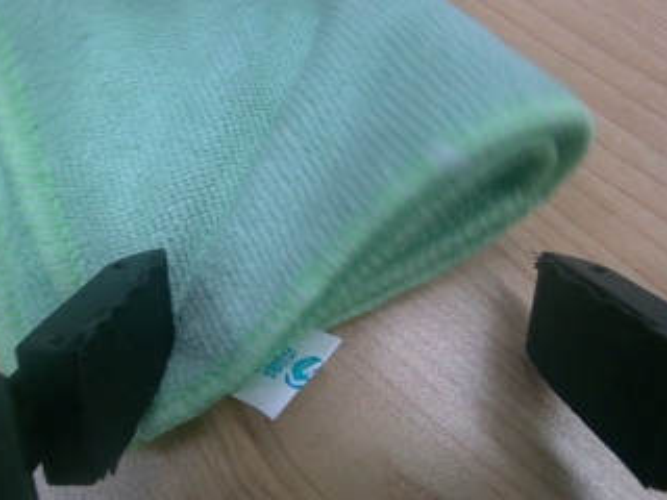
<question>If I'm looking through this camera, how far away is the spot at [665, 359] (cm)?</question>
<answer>Estimated at 6.4 cm.</answer>
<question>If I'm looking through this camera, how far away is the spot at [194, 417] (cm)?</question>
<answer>Estimated at 9.4 cm.</answer>
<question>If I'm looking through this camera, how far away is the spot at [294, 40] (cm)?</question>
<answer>Estimated at 11.4 cm.</answer>
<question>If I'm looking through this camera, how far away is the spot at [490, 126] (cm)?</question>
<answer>Estimated at 8.4 cm.</answer>
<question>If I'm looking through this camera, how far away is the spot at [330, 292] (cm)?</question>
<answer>Estimated at 9.0 cm.</answer>
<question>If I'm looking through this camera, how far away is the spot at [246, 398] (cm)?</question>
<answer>Estimated at 9.1 cm.</answer>
